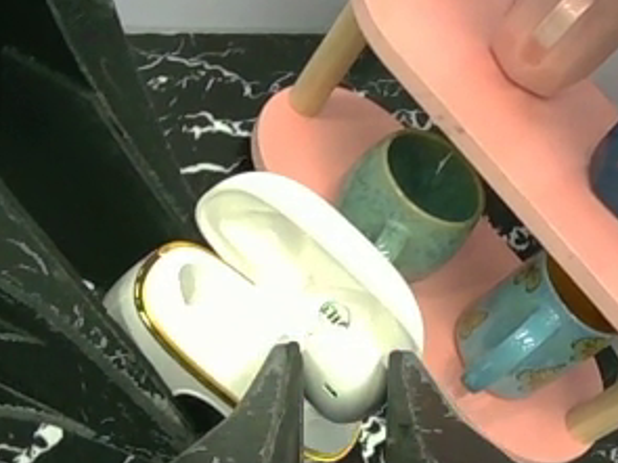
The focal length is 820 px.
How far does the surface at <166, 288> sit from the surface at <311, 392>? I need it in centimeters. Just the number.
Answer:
3.2
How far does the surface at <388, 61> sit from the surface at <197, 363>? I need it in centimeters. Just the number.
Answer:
42.8
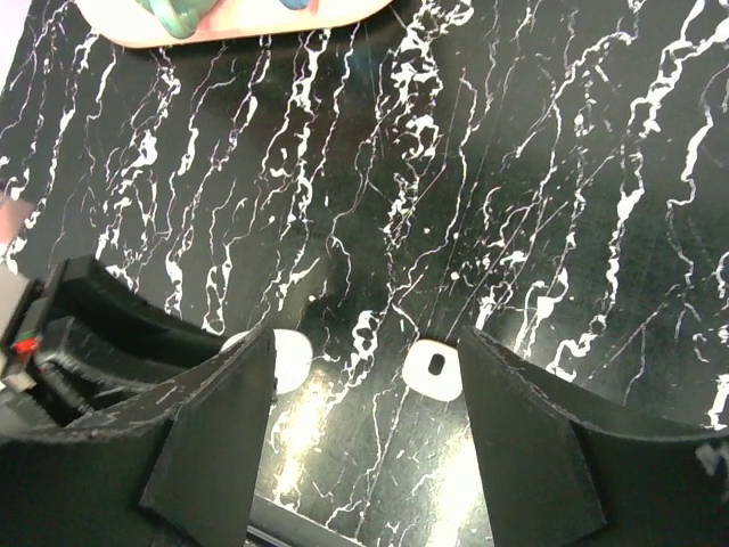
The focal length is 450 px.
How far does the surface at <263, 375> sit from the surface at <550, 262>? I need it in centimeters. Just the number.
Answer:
31.3
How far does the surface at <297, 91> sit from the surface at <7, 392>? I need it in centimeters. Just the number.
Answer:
36.8
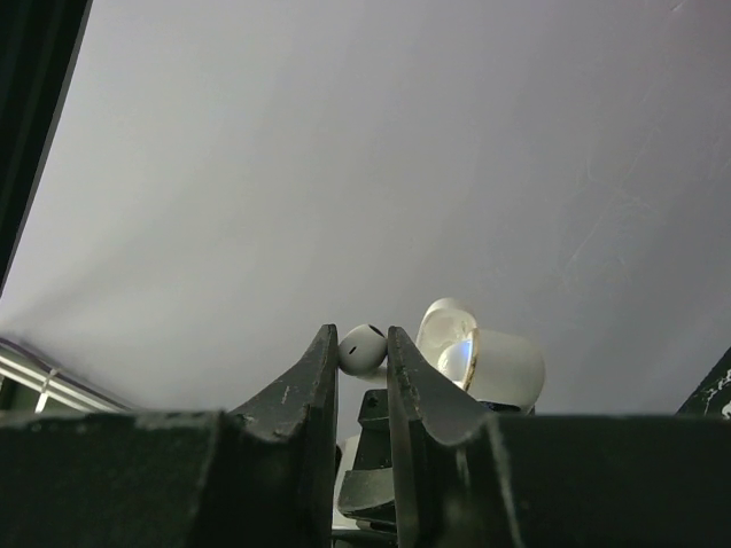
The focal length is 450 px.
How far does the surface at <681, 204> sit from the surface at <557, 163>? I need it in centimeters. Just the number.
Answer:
16.7
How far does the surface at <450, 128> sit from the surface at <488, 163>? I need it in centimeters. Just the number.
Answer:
6.5
